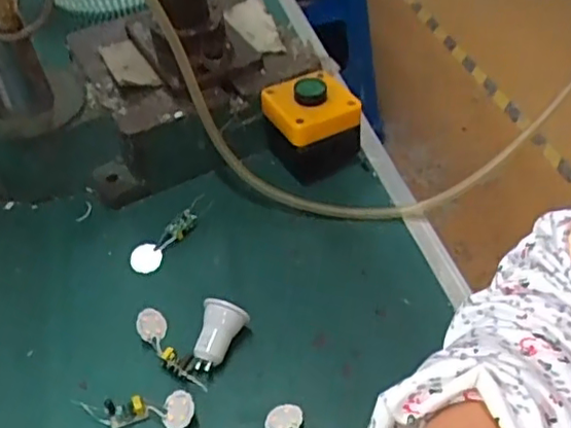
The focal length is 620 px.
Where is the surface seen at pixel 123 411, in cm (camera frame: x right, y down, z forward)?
(-10.6, 13.0, 41.4)

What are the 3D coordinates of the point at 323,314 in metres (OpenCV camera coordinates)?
(0.028, 0.075, 0.464)

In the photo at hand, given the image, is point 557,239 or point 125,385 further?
point 125,385

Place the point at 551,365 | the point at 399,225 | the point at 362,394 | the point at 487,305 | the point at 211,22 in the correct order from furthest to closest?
the point at 211,22
the point at 399,225
the point at 362,394
the point at 487,305
the point at 551,365

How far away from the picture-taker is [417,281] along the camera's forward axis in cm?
47.7

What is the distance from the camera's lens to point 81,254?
52.4cm

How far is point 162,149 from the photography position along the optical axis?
0.558 metres

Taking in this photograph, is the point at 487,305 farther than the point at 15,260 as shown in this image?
No

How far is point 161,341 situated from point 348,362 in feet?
0.449

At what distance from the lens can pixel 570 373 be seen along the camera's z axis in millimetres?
259

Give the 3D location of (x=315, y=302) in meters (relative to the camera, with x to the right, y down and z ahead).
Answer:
(0.023, 0.067, 0.470)

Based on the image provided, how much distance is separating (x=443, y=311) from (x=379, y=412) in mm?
212

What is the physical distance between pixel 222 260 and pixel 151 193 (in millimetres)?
115

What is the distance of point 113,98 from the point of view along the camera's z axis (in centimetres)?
55.8

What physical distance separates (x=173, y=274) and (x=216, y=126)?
13.7cm

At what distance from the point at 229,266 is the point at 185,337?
67 mm

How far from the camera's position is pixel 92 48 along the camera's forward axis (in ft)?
2.031

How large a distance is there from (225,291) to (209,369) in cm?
6.9

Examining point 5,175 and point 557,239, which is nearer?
point 557,239

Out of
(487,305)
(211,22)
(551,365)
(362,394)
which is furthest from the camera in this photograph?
(211,22)

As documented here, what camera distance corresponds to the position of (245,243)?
0.516 meters

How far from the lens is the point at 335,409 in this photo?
1.350ft

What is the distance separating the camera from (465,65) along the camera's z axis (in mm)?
2319
